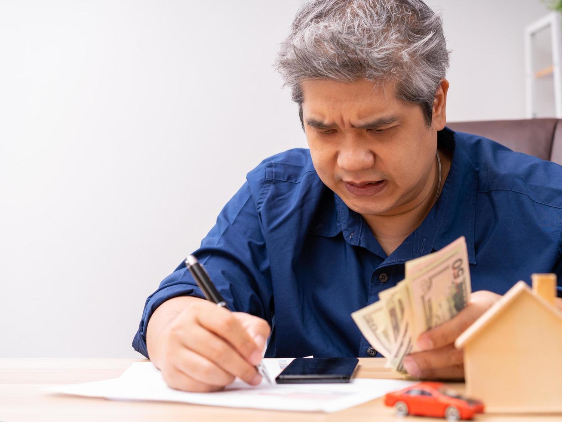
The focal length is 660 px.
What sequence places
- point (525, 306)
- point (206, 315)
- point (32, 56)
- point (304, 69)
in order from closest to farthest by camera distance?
point (525, 306) → point (206, 315) → point (304, 69) → point (32, 56)

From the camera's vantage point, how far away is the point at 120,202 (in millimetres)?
2843

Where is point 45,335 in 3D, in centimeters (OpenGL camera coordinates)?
(-103, -55, -285)

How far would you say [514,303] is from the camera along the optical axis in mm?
623

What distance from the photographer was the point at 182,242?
9.52 feet

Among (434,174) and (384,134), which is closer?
(384,134)

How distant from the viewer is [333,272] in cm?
125

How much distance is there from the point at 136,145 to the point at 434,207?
185cm

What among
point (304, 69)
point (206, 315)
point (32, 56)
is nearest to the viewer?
point (206, 315)

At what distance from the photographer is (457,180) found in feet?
4.20

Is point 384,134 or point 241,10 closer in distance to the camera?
point 384,134

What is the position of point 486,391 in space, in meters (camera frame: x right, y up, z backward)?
(0.20, -0.17, -0.64)

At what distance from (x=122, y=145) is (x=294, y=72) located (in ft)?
6.14

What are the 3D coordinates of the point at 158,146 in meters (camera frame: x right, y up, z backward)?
(-0.54, 0.28, -2.85)

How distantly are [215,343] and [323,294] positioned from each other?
498mm

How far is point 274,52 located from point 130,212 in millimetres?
952

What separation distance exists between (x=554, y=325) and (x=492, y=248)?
1.96 ft

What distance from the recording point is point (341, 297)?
4.03 feet

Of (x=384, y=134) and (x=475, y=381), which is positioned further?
(x=384, y=134)

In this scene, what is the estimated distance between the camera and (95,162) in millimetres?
2816

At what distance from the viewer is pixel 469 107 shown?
3.04 metres

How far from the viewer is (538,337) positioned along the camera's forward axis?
2.06 feet

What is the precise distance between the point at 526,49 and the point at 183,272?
2398mm
